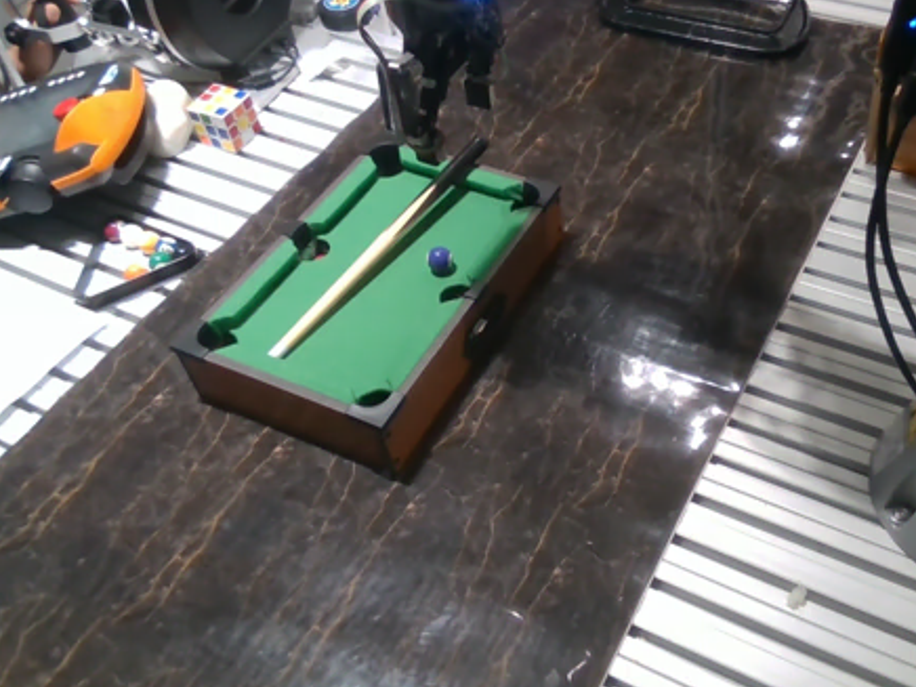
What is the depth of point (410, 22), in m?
0.72
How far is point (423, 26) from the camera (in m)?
0.72
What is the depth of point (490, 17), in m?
0.81
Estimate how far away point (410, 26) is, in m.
0.73
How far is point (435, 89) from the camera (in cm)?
76.0
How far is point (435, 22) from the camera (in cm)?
72.1
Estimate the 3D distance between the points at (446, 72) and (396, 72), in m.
0.05
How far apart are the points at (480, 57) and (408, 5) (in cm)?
10.3
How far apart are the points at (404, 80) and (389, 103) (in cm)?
2.9
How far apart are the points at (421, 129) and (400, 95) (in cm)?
4.5
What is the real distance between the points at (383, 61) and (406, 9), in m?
0.04
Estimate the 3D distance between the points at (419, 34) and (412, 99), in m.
0.05
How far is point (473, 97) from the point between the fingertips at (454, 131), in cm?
4.4
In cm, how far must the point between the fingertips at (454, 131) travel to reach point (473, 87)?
4.6
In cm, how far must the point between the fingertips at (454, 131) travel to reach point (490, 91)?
4.9
